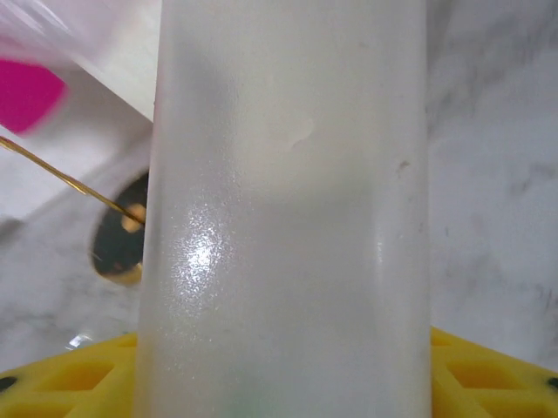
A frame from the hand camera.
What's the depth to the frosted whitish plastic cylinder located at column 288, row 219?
approx. 6 centimeters
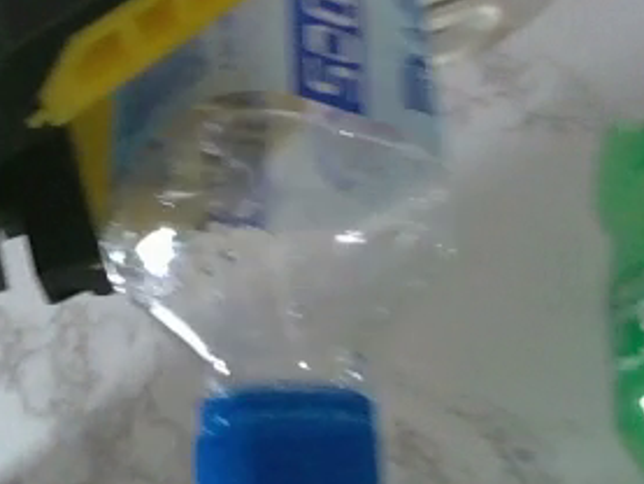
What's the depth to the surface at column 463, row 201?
approx. 38 centimeters
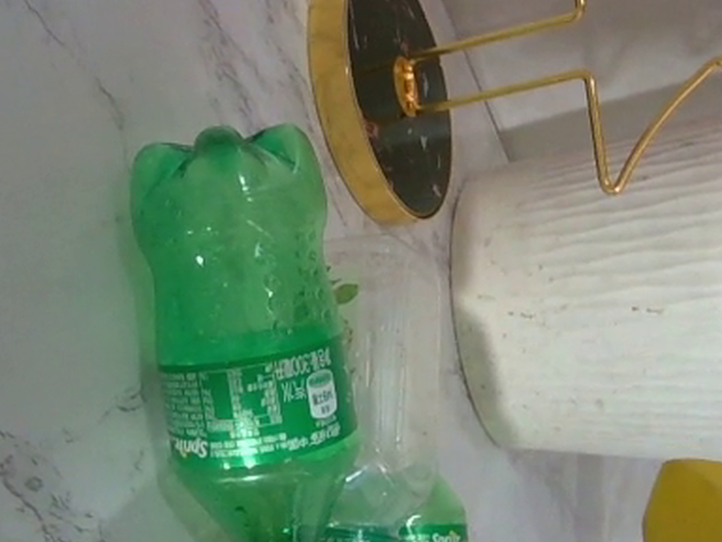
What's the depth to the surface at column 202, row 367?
approx. 21 centimeters
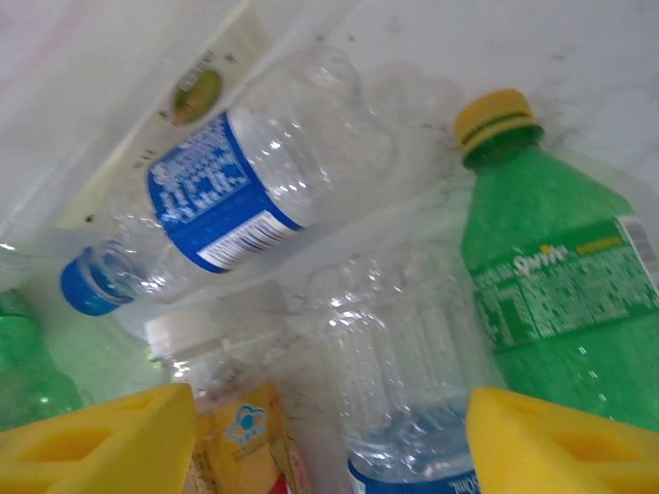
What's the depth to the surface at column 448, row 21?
approx. 19 centimeters
